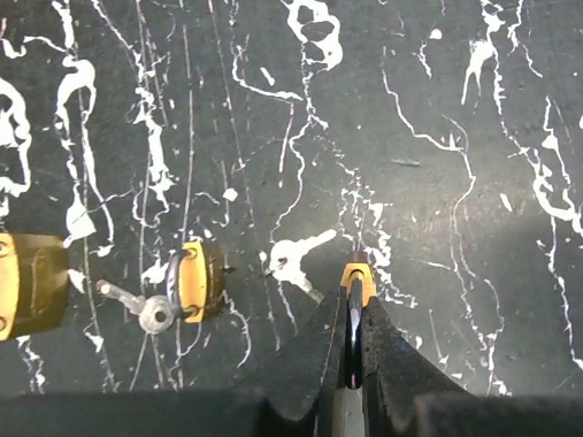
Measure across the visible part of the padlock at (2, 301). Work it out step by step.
Actual size ≈ 4.7 cm
Endpoints: (2, 234), (2, 339)
Size in pixels = 339 − 234 = 105 px
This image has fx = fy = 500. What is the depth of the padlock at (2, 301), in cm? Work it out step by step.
Depth = focal length × actual size / size in pixels = 500 × 4.7 / 105 = 22.4 cm
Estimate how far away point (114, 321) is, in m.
0.256
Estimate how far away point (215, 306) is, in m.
0.244
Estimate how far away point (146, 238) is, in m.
0.257
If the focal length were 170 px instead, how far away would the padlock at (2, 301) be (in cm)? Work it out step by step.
Depth = focal length × actual size / size in pixels = 170 × 4.7 / 105 = 7.6 cm
